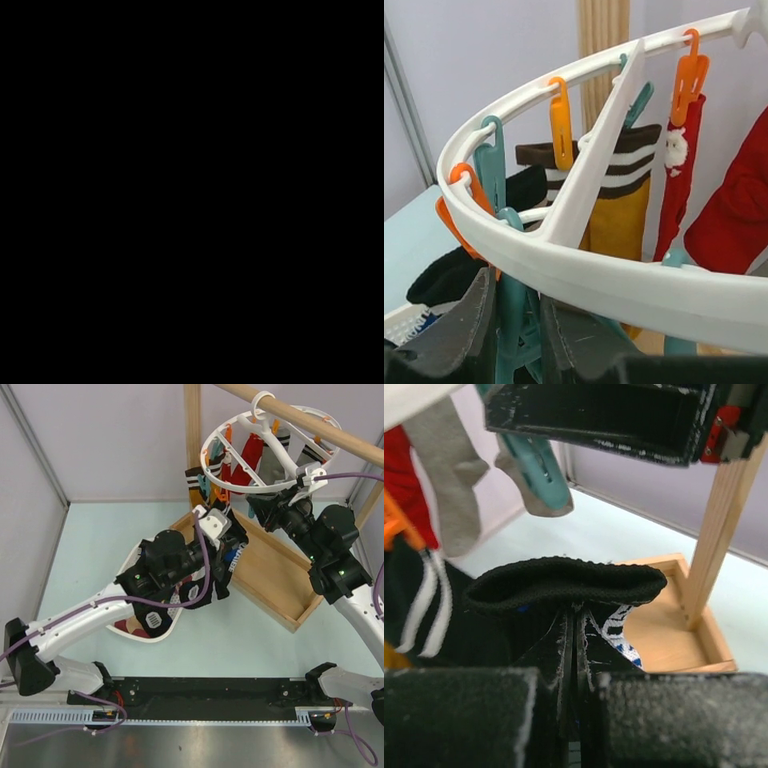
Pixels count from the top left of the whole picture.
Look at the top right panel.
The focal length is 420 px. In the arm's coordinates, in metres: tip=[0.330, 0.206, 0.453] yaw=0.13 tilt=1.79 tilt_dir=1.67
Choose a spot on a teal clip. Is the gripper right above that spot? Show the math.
Teal clip: pixel (514, 292)
Going straight down, the gripper lands at: (520, 278)
Error right in the picture ≈ 0.000 m
Error up in the picture ≈ -0.014 m
Picture right, in the arm's axes = (cos(yaw), sin(yaw)) = (cos(0.13), sin(0.13)) = (0.992, 0.130)
Picture up, in the arm's axes = (-sin(yaw), cos(yaw)) = (-0.130, 0.992)
Move = error right × picture right + error up × picture up = 0.000 × (0.992, 0.130) + (-0.014) × (-0.130, 0.992) = (0.002, -0.014) m
Goal = tip + move = (0.330, 0.206) + (0.002, -0.014) = (0.332, 0.192) m
Distance to move = √(0.002² + (-0.014)²) = 0.014 m
Lined up (within 0.02 m)? 0.014 < 0.02, so yes
